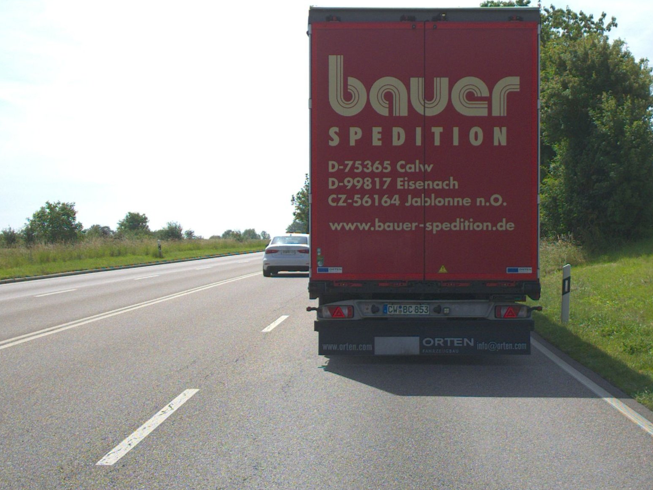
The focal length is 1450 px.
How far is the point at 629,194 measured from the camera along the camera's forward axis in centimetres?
4306

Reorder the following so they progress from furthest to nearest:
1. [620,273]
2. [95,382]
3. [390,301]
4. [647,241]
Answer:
[647,241]
[620,273]
[390,301]
[95,382]

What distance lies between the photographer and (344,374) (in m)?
15.2

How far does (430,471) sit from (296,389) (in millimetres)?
4668

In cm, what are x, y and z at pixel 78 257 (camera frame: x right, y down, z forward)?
(-1011, 48, 5935)

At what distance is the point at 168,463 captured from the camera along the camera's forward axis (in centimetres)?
928

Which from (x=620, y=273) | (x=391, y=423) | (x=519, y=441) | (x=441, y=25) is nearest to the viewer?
(x=519, y=441)

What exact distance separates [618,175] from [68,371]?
32164mm

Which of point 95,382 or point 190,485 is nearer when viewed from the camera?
point 190,485

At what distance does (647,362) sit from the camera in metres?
16.7

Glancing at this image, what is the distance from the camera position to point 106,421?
37.7 ft

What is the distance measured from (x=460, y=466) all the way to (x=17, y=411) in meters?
4.40

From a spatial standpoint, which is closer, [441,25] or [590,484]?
[590,484]

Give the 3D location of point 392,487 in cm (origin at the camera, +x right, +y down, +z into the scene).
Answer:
(39, 141, 849)

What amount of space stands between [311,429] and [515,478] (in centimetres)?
249

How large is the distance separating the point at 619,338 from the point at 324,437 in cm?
1035

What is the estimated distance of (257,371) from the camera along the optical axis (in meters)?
15.5

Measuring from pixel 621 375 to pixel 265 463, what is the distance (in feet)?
21.0

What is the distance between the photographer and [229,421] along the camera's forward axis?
37.7 feet

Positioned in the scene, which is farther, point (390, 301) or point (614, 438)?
point (390, 301)

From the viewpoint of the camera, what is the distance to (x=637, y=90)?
4520 cm

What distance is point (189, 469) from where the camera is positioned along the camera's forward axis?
30.2 feet

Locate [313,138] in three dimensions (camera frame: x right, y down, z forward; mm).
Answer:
(-139, -1133, 15577)
